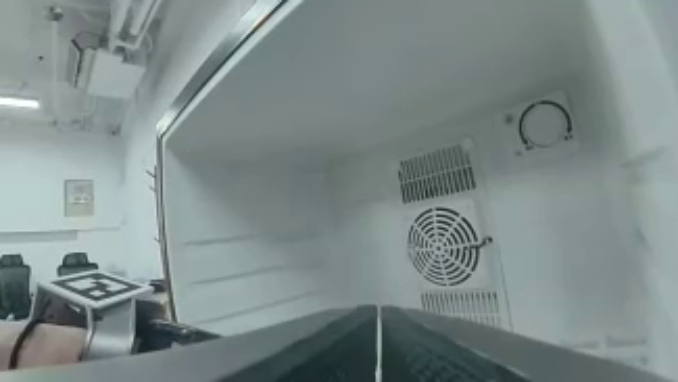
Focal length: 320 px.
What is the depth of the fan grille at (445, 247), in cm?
32.8
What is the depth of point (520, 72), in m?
0.236
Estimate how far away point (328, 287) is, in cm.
38.9
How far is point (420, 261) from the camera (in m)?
0.322
